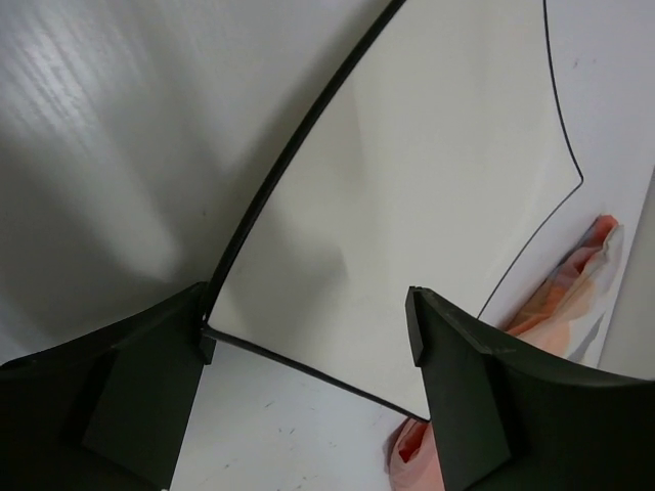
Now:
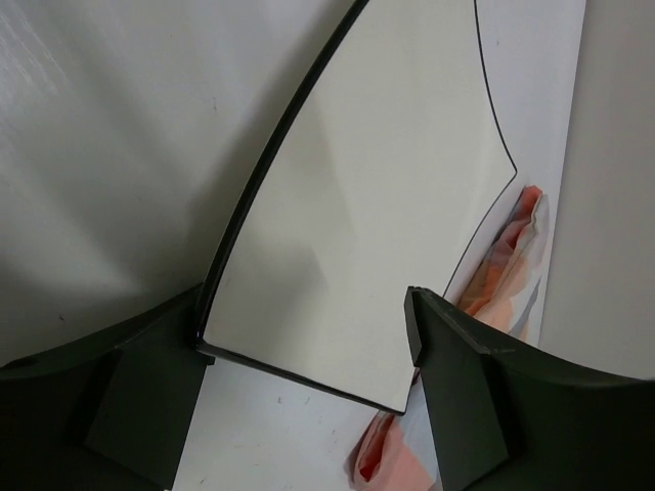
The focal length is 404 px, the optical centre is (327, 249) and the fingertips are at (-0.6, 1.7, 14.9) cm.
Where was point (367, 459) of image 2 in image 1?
[407, 443]
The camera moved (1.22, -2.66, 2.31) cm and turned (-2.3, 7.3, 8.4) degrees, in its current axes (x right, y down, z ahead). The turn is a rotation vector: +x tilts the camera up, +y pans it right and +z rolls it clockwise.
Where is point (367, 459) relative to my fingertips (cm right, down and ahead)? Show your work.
In image 1: (407, 443)
Lens distortion: small
Corrected for the turn = (407, 443) rotated by (2.3, -7.3, -8.4) degrees = (379, 410)
Parallax in y = 410 - 459 = -49 px
Pixels from centre = 410 - 249 = 161 px
Depth = (focal length * move down - pixels from centre * move ahead) / parallax = (404 * (-2.66) - 161 * 2.31) / (-49) = (-1074.64 - 371.91) / (-49) = -1446.55 / (-49) = 29.5 cm
Right of the camera: about 3.0 cm
Down from the camera: about 15.6 cm
From the fingertips = (right, down, depth) - fingertips = (3.0, 15.6, 29.5) - (-0.6, 1.7, 14.9) = (3.6, 13.9, 14.6) cm
Between the fingers? no
